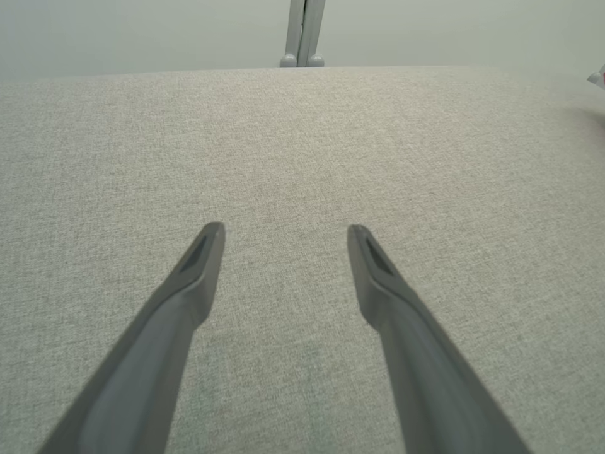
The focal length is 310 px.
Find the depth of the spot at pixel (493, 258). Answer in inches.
about 8.4 in
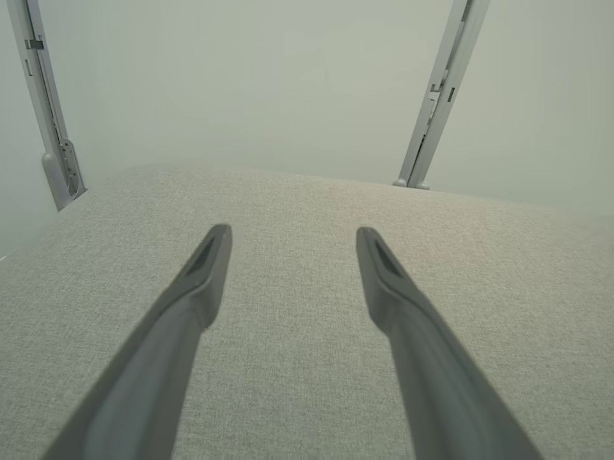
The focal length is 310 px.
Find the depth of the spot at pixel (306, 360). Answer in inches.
about 9.8 in
